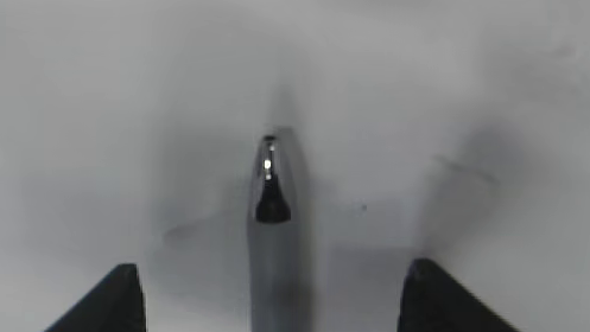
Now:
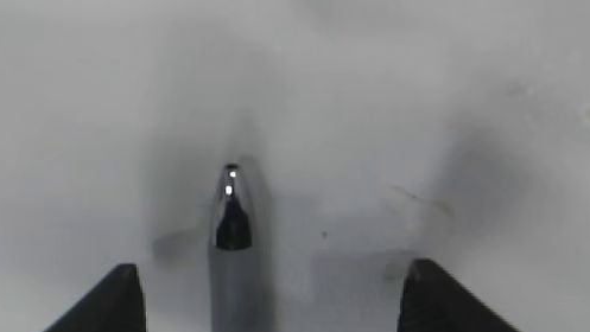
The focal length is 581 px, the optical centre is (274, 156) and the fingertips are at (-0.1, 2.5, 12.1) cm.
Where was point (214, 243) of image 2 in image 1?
[253, 216]
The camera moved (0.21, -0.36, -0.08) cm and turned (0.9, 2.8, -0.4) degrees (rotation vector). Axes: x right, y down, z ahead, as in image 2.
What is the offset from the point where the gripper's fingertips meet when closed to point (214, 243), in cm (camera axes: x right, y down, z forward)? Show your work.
Match in image 1: (253, 216)
Lens distortion: small
Without the rotation = (253, 216) rotated by (-0.9, -2.8, 0.4) degrees = (224, 225)
Parallax in y = 225 - 243 = -18 px
Pixels from centre = 225 - 156 = 69 px
Depth = (focal length × move down - pixels from centre × move ahead) / parallax = (581 × (-0.36) - 69 × (-0.08)) / (-18) = (-209.16 - (-5.52)) / (-18) = -203.64 / (-18) = 11.3 cm
Right of the camera = (x - centre x) × depth / focal length = (214 - 274) × 11.3 / 581 = -1.2 cm
Down from the camera = (y - centre y) × depth / focal length = (243 - 156) × 11.3 / 581 = 1.7 cm
From the fingertips = (right, down, depth) - fingertips = (-1.2, 1.7, 11.3) - (-0.1, 2.5, 12.1) = (-1.1, -0.8, -0.8) cm
Would the fingertips close on that exact spot? maybe
